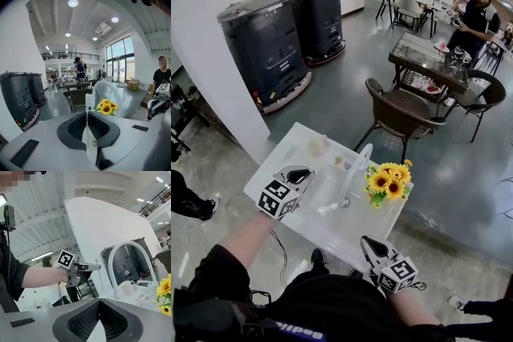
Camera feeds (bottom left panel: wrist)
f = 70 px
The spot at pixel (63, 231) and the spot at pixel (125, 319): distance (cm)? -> 328.5 centimetres
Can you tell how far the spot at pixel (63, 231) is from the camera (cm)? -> 299.7 centimetres
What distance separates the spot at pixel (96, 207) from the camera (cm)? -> 245.9 centimetres
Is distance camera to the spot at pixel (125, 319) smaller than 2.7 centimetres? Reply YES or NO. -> NO
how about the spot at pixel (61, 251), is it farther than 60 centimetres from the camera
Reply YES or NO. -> NO
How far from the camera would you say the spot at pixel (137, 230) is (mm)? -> 2515 millimetres
